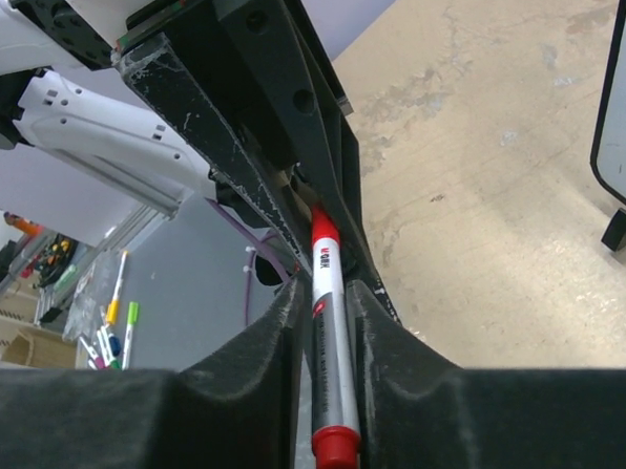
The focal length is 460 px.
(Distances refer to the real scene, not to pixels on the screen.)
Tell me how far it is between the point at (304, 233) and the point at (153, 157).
Approx. 11.9 inches
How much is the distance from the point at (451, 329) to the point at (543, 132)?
Approx. 7.8 inches
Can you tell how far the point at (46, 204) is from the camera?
Approx. 38.1 inches
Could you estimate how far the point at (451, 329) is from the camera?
Approx. 15.2 inches
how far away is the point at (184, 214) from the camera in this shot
Approx. 31.3 inches
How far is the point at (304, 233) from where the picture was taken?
Approx. 7.7 inches
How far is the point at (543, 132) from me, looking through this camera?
Approx. 16.0 inches
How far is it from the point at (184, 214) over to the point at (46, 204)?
Approx. 14.9 inches
